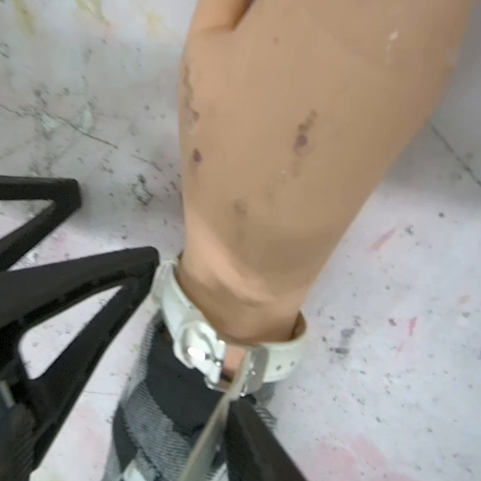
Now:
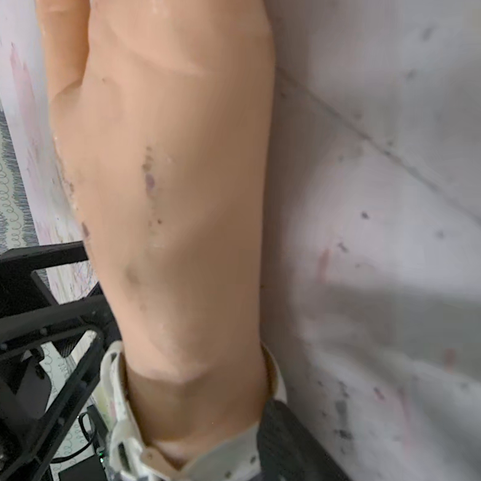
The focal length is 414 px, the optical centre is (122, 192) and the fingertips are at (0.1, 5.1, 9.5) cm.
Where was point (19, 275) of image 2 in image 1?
out of view
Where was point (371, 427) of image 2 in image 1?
[372, 344]
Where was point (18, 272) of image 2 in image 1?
out of view
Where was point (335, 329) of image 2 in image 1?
[373, 282]
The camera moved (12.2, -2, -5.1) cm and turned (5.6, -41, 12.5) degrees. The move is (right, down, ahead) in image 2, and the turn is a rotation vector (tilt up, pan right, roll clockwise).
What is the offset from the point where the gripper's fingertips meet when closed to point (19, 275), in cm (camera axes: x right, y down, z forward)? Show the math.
In image 1: out of view, so can't triangulate
Depth by eye ≈ 22.9 cm
Right of the camera ≈ -5.7 cm
Down from the camera ≈ 4.3 cm
From the fingertips = (right, down, depth) - fingertips = (-5.7, 4.3, 22.9) - (0.1, 5.1, 9.5) = (-5.8, -0.8, 13.4) cm
Would the fingertips close on that exact spot? no
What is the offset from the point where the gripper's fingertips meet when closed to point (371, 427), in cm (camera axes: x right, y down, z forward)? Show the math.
In image 1: (372, 344)
Lens distortion: small
With the camera's turn undone = (372, 344) rotated by (-5.6, 41, -12.5) degrees = (1699, 506)
Shift in x = 1699 - 371 = 1328 px
Pixels from centre = 1699 - 122 = 1577 px
Depth = (focal length × move right - pixels from centre × move ahead) / shift = (414 × 12.2 - 1577 × (-5.1)) / 1328 = (5050.8 - (-8042.7)) / 1328 = 13093.5 / 1328 = 9.9 cm
Right of the camera ≈ 6.0 cm
Down from the camera ≈ 5.2 cm
From the fingertips = (right, down, depth) - fingertips = (6.0, 5.2, 9.9) - (0.1, 5.1, 9.5) = (5.9, 0.1, 0.4) cm
Would the fingertips close on that exact spot? no
